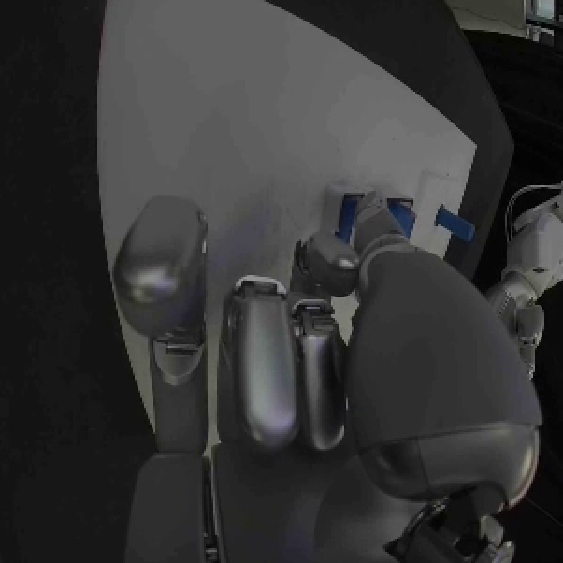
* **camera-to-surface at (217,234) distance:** 0.12 meters
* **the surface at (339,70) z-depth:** 0.11 meters
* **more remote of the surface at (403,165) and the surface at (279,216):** The surface at (403,165)
